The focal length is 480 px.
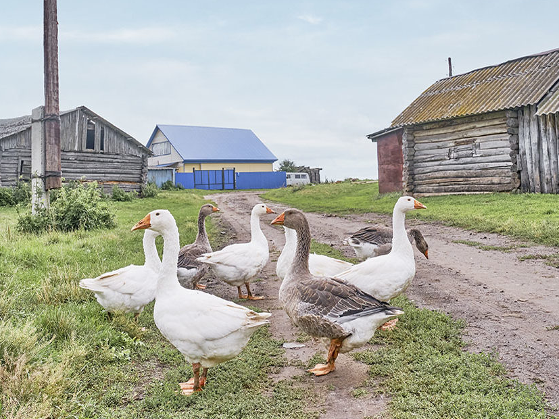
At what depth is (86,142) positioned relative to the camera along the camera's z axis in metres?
30.6

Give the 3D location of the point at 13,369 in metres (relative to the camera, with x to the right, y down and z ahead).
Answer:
(-2.12, 1.27, 3.89)

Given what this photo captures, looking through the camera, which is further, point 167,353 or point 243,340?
point 167,353

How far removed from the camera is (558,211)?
12.7 metres

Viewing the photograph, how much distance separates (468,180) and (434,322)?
17183mm

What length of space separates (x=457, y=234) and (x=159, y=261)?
8.24 meters

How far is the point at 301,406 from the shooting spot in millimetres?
3706

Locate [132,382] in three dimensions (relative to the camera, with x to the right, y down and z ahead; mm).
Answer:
(-1289, 1512, 4252)

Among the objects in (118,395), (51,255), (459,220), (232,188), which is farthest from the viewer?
(232,188)

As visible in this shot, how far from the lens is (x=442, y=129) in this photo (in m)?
22.0

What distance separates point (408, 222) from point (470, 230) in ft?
8.62

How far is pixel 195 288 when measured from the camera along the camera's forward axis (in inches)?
283

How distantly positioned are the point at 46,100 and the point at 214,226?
590 cm

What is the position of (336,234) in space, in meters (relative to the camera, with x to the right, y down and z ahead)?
(1.53, 0.66, 12.92)

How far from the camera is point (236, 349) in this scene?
13.4 feet

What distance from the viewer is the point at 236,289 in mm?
7877

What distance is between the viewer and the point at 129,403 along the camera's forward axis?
3.88 m

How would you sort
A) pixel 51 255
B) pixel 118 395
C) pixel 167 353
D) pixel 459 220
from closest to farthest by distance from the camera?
pixel 118 395, pixel 167 353, pixel 51 255, pixel 459 220

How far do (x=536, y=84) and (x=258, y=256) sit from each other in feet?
56.4

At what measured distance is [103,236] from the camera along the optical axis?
11.5 m

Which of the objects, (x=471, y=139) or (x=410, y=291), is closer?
(x=410, y=291)

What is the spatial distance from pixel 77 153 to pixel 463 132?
2161 centimetres

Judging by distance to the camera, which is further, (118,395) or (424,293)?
(424,293)
